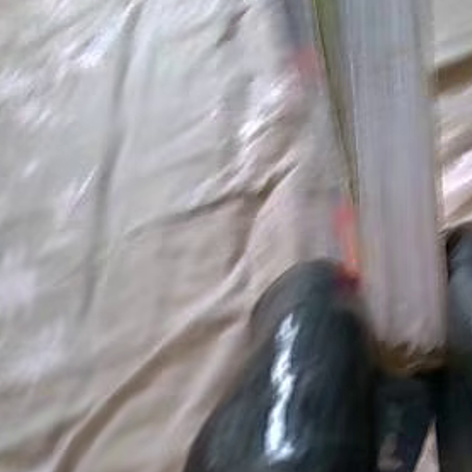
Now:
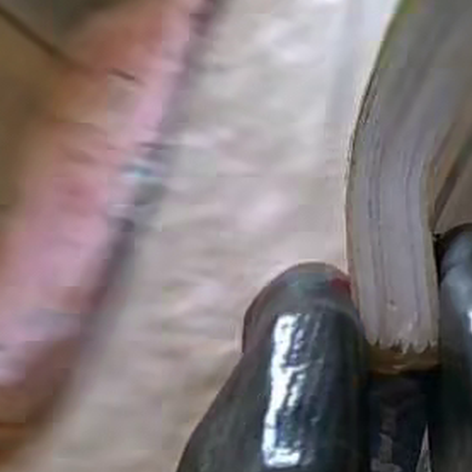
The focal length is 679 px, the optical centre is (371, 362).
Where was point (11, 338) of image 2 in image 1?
out of view
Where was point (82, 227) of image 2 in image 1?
out of view
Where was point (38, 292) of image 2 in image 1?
out of view
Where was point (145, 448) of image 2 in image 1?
out of view
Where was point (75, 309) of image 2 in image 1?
out of view
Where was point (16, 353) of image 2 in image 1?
out of view
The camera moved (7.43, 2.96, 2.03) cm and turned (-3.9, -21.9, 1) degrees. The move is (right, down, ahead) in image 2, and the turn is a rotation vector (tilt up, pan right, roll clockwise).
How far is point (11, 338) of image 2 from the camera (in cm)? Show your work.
Same point in image 1: out of view, so can't triangulate
Depth ≈ 80.1 cm
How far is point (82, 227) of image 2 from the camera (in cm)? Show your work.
Same point in image 1: out of view, so can't triangulate
Depth ≈ 83.3 cm
